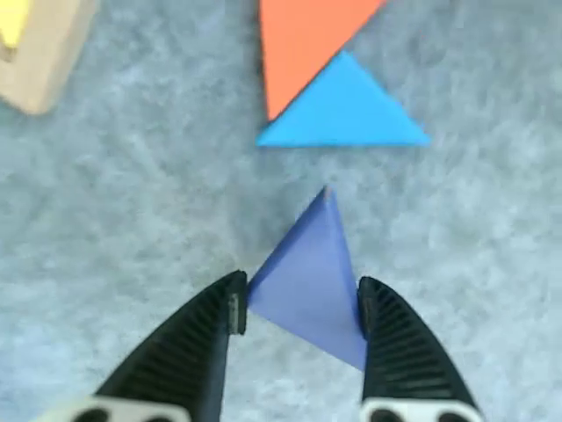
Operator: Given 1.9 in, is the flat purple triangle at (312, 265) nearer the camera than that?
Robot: no
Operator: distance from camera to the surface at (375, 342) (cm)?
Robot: 9 cm
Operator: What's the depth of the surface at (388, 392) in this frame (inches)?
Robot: 3 in
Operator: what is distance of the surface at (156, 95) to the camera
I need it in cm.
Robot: 12 cm
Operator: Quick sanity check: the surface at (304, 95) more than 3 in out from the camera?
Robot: yes
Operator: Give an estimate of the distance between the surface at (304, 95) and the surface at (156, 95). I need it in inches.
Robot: 2 in
